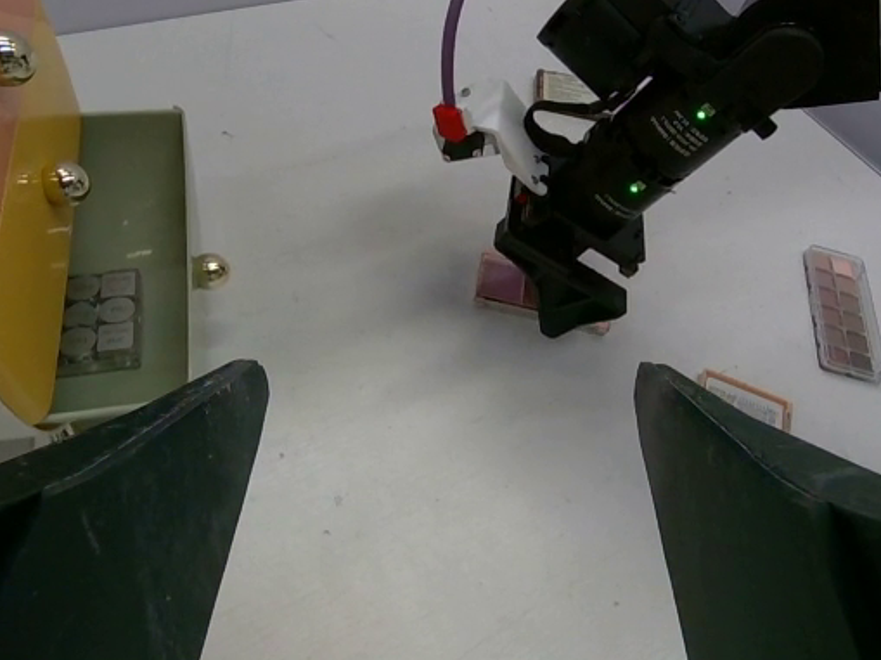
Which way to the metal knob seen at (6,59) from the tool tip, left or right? Left.
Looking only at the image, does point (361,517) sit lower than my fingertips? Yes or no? Yes.
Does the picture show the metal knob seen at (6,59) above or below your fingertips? Above.
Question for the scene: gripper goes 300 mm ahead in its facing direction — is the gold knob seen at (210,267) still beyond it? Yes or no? No.
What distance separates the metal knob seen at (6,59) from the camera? Around 267 mm.
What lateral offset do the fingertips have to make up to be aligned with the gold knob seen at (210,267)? Left by 153 mm.
